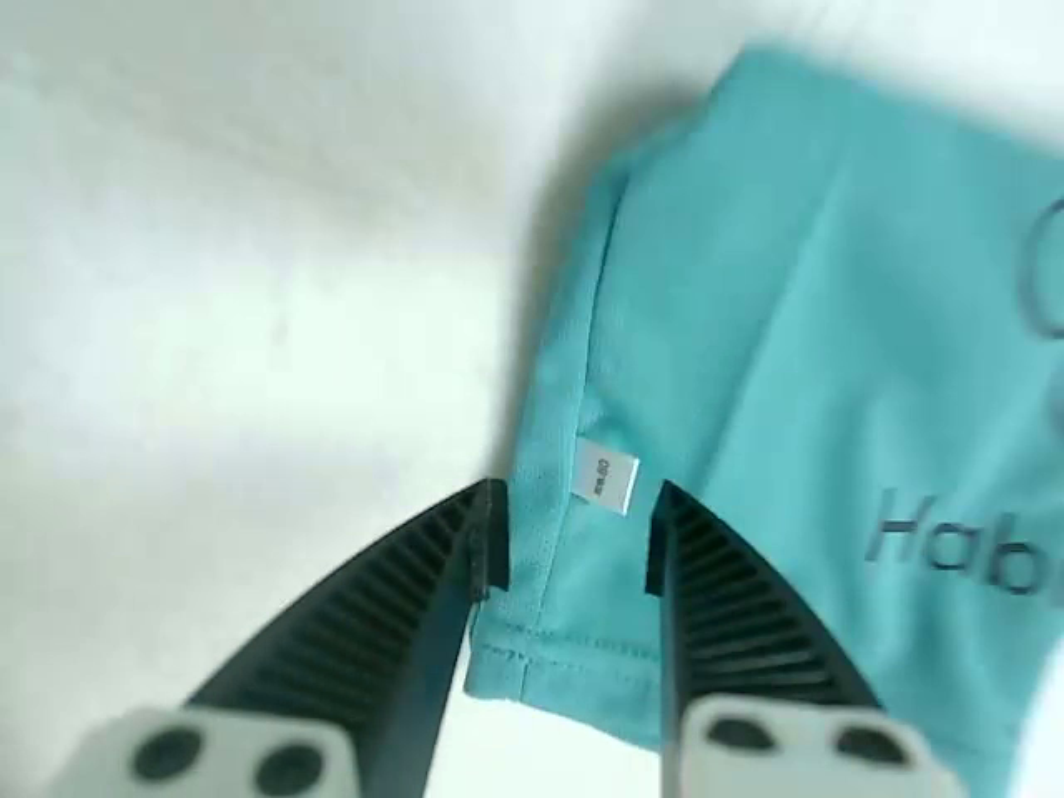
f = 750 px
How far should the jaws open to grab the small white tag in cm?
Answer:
1.4 centimetres
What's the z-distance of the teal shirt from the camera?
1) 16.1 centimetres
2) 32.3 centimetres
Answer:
1
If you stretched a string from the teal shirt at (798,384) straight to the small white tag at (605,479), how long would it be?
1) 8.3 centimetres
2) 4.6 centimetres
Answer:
2
